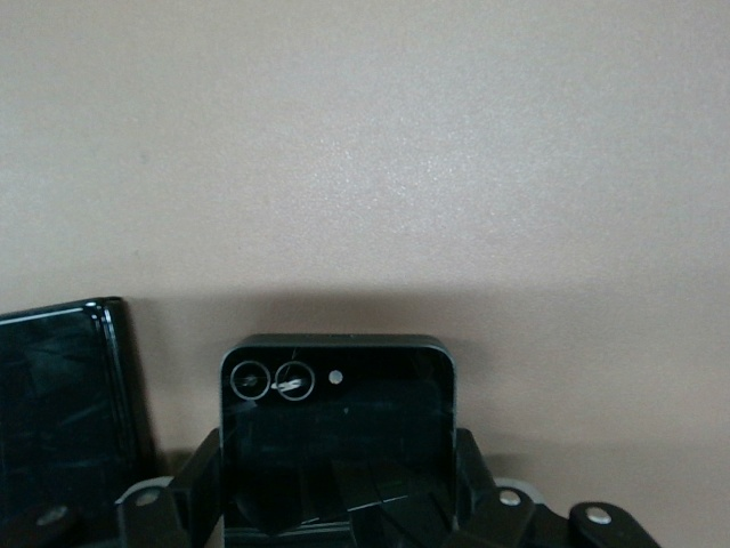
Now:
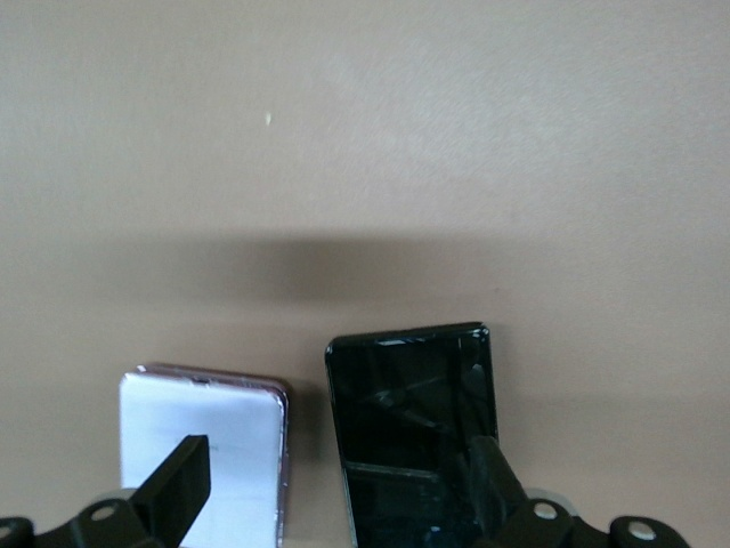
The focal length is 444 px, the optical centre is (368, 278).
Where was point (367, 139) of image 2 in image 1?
out of view
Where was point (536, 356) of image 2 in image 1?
[197, 343]
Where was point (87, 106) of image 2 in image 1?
out of view
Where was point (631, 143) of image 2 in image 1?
[279, 59]
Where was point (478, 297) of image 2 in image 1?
[115, 264]
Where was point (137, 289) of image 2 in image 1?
out of view
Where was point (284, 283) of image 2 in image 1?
out of view
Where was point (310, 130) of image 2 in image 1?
out of view
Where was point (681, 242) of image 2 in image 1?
[359, 183]
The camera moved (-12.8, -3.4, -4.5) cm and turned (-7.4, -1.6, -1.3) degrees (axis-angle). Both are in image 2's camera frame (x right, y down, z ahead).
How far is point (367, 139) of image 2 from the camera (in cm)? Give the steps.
Match in image 1: out of view, so can't triangulate
Depth by eye ≈ 18.1 cm
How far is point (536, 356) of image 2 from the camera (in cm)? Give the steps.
Match in image 1: (197, 343)
Lens distortion: small
With the camera's turn undone = (197, 343) rotated by (7.4, 1.6, 1.3) degrees = (212, 281)
Parallax in x = 212 − 536 = -324 px
Pixels from centre = 212 − 368 = -156 px
Depth = (focal length × move right − pixels from centre × move ahead) ÷ parallax = (444 × (-12.8) − (-156) × (-4.5)) ÷ (-324) = (-5683.2 − 702) ÷ (-324) = -6385.2 ÷ (-324) = 19.7 cm
